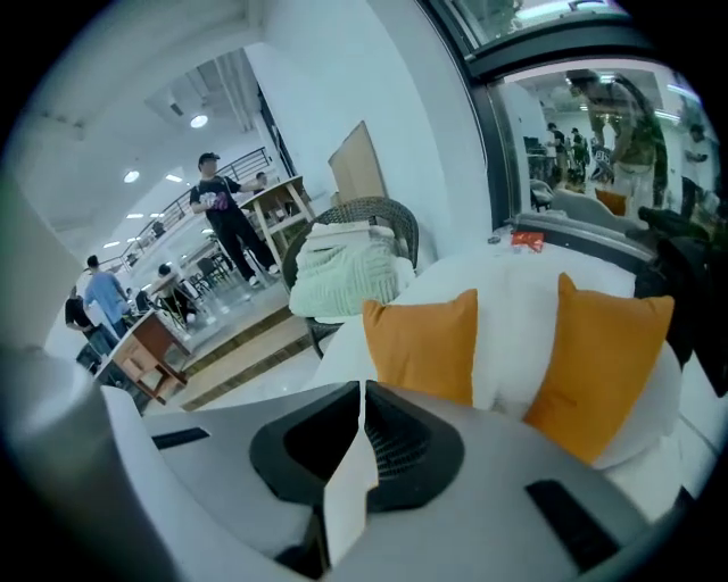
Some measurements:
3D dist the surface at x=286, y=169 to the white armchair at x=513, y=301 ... 5996 mm
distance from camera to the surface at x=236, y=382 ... 940 mm
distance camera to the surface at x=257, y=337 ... 1199 mm
